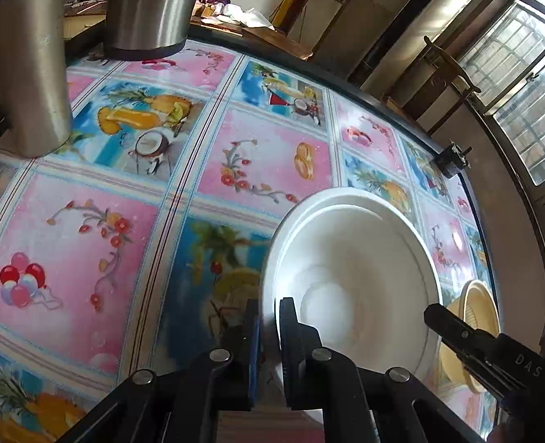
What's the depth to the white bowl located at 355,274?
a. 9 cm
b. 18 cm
b. 18 cm
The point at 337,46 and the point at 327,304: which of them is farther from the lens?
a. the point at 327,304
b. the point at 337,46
b. the point at 337,46
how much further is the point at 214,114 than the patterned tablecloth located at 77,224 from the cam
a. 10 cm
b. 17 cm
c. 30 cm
a. 10 cm
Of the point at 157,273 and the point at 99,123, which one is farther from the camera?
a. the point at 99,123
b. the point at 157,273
a. the point at 99,123
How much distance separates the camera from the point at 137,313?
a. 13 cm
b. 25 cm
a. 13 cm
